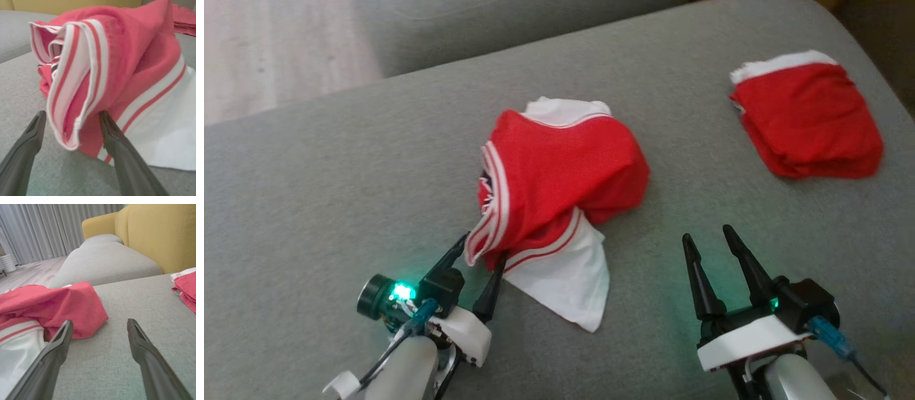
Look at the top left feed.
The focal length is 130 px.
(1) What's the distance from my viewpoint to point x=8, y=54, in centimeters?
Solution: 37.8 centimeters
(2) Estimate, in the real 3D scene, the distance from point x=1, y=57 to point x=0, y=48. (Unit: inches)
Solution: 1.4 inches
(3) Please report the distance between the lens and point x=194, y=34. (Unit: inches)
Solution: 13.0 inches
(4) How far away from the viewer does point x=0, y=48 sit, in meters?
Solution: 0.375 meters
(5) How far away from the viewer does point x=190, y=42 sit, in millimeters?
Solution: 289 millimeters
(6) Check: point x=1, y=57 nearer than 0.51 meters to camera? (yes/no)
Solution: yes
